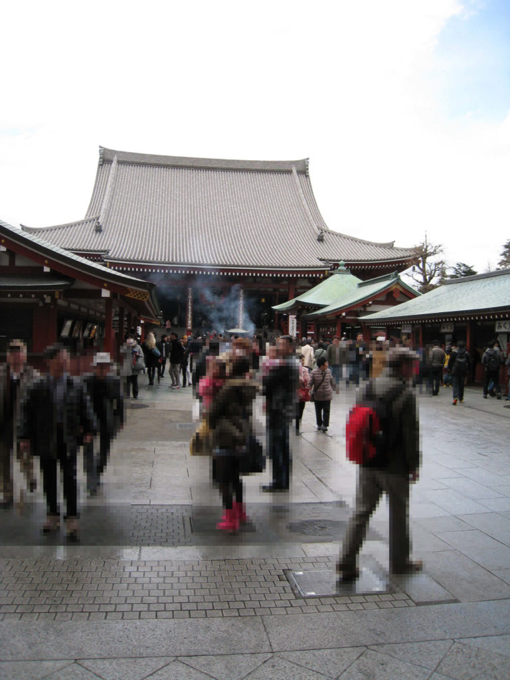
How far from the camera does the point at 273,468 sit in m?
5.51

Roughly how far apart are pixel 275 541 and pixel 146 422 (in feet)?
17.4

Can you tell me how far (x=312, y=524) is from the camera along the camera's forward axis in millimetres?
4605

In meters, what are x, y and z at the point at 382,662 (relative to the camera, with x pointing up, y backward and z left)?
(-1.69, -2.77, -0.67)

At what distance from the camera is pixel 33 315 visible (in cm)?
1127

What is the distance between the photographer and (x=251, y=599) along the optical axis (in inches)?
132

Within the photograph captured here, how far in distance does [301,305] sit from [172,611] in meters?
20.8

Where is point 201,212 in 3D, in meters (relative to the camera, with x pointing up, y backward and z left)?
(7.94, -32.97, 3.34)

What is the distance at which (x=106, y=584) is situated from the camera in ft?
11.4

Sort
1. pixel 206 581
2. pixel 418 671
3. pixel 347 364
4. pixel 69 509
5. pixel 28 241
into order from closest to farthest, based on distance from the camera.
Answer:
pixel 418 671
pixel 206 581
pixel 69 509
pixel 28 241
pixel 347 364

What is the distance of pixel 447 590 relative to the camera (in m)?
3.51

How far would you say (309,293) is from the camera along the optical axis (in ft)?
81.9

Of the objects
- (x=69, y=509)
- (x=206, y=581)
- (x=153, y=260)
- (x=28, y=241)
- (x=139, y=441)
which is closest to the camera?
(x=206, y=581)

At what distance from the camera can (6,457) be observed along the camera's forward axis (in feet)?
15.2

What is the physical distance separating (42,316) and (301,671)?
1004cm

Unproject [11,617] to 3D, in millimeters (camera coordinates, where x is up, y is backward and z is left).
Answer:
(-1603, -3045, 1404)

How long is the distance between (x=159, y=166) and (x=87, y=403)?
34.5 metres

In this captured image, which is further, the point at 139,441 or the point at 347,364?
the point at 347,364

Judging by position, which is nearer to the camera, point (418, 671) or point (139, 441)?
point (418, 671)

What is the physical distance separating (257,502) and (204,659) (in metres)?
2.37

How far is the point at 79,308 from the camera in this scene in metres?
13.8

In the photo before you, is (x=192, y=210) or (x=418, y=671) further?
(x=192, y=210)

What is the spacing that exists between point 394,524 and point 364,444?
0.69 metres
